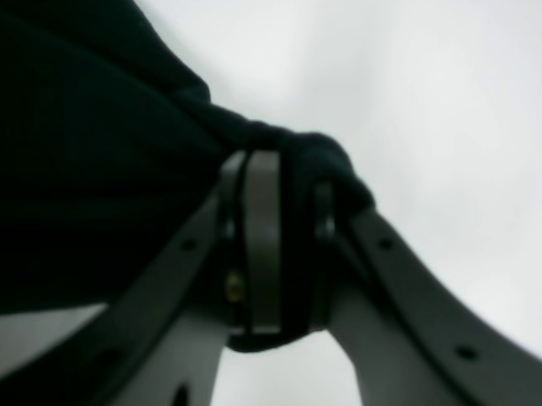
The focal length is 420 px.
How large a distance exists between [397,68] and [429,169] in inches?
2.23

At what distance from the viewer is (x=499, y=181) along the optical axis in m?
0.225

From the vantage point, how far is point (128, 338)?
0.062 meters

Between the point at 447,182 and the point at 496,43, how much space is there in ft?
0.285

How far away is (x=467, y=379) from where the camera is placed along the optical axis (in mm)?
52

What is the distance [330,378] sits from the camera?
19.7 cm

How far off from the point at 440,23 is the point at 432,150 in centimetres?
7.2

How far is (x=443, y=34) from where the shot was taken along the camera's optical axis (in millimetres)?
229

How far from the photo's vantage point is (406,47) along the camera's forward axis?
0.226 m

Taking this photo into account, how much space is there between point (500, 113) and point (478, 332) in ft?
0.680

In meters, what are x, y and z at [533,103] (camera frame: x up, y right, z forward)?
(0.056, 0.149, 0.233)

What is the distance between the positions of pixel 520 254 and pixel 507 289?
0.021 meters

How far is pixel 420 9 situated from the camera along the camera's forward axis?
22.8 centimetres

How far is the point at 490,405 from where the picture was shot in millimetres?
48

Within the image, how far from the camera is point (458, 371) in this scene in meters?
0.053

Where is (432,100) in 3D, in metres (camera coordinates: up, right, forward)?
(0.056, 0.088, 0.225)

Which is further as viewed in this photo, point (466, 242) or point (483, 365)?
point (466, 242)

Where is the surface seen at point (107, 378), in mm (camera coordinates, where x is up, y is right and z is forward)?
(-22, -21, 54)

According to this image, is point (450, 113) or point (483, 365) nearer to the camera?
point (483, 365)

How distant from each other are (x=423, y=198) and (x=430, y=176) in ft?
0.042

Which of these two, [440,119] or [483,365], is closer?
[483,365]
